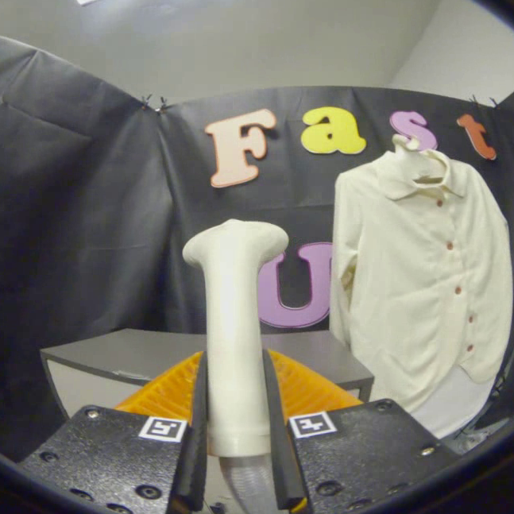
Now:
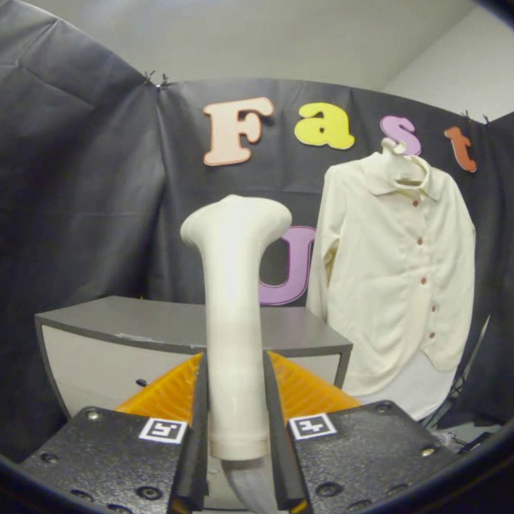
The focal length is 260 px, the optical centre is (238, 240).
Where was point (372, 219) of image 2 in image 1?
[393, 227]
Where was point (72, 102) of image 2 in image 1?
[66, 134]
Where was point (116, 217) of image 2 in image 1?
[125, 248]
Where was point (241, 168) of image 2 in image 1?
[250, 186]
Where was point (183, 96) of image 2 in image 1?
[183, 118]
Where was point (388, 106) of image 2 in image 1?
[394, 102]
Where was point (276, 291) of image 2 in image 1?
[298, 313]
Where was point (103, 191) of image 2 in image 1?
[109, 222]
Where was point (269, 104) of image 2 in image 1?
[271, 115]
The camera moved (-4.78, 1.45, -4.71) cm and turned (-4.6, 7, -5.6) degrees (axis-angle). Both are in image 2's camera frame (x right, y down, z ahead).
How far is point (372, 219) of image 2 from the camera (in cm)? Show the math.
In image 1: (393, 227)
Lens distortion: too large to triangulate
Depth ≈ 50.9 cm
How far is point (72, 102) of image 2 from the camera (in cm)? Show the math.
In image 1: (66, 134)
Lens distortion: too large to triangulate
Depth ≈ 51.3 cm
